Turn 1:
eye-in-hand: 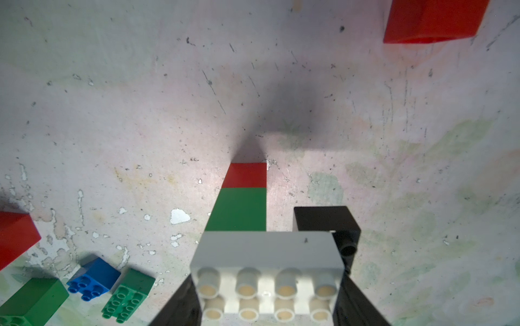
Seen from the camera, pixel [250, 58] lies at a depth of 12.9 centimeters.
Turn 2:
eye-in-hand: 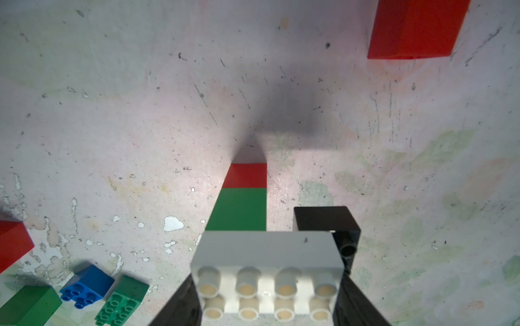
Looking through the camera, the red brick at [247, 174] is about 14.6 centimeters away.
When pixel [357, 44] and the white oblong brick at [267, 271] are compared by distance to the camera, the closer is the white oblong brick at [267, 271].
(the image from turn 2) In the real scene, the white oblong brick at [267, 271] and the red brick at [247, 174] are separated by 8.7 centimeters, point to point.
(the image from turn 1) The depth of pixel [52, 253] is 20.4 centimeters.
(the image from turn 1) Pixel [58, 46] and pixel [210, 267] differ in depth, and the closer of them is pixel [210, 267].
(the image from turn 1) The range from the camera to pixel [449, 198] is 18.4 centimeters.
